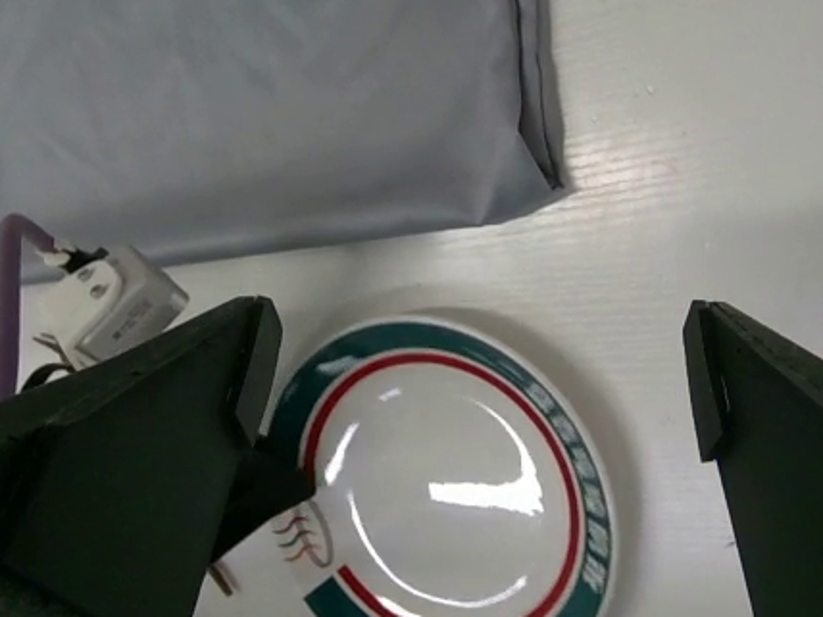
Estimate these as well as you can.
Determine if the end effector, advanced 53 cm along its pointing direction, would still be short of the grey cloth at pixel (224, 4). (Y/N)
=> N
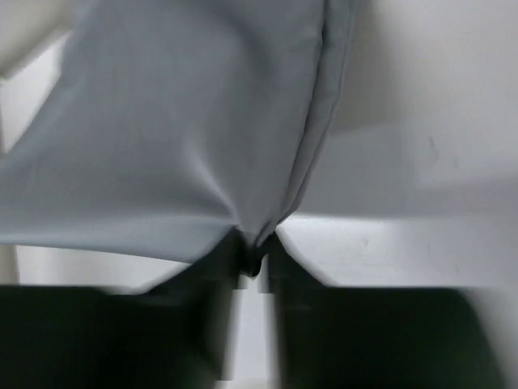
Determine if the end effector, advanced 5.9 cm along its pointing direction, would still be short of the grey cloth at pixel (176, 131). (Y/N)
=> Y
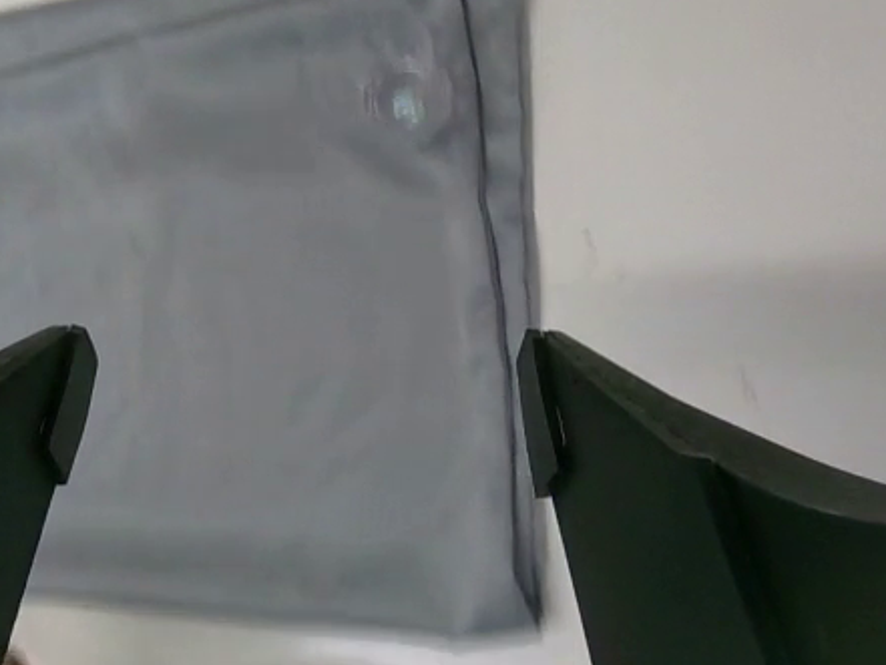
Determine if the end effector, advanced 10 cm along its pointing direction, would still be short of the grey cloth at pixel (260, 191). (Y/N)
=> Y
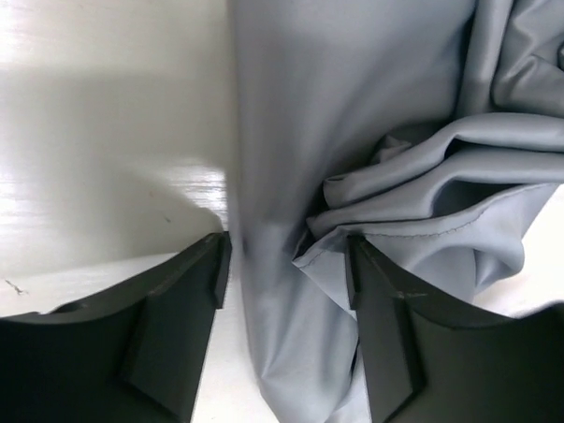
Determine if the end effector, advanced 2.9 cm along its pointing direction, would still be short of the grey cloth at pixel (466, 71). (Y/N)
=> Y
